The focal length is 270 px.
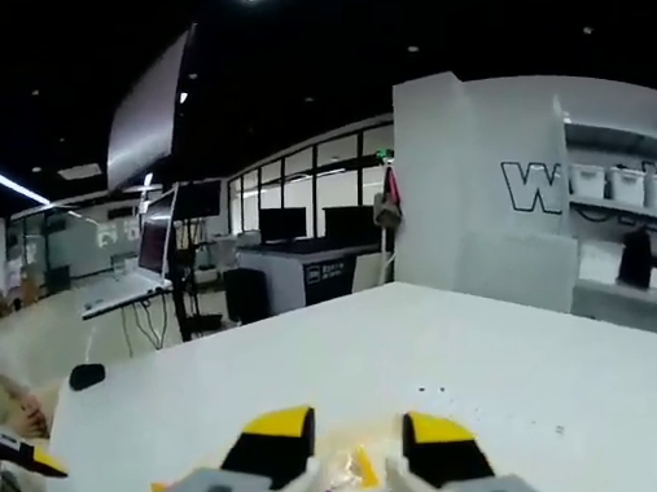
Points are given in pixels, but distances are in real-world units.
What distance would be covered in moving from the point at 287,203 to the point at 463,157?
3431mm

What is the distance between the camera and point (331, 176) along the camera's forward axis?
4.18 metres

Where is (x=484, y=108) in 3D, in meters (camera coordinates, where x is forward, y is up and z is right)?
(2.036, 1.380, 1.400)

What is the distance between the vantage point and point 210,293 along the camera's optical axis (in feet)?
12.94

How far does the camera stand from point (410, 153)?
8.107 feet

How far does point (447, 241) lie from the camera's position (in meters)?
2.27

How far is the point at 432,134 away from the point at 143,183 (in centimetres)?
635.3

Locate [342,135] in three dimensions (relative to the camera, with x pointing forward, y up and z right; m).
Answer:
(3.878, 1.685, 0.182)

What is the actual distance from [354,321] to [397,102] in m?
2.60

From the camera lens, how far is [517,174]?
190.5 centimetres

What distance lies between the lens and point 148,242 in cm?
72.3

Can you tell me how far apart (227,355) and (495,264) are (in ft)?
2.96

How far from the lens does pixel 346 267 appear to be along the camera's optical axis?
2421mm

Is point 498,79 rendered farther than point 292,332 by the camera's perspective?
Yes

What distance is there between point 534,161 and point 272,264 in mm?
2513

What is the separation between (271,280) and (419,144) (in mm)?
1893

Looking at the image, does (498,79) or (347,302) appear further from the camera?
(498,79)

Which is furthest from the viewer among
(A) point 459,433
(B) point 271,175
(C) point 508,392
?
(B) point 271,175

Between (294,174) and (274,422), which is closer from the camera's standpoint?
(274,422)

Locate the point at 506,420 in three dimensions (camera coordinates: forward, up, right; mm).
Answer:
(253, -230, 240)

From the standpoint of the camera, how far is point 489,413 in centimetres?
27.5

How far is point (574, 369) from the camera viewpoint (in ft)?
1.04

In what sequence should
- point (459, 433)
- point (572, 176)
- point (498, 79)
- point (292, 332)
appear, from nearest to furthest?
point (459, 433)
point (292, 332)
point (572, 176)
point (498, 79)
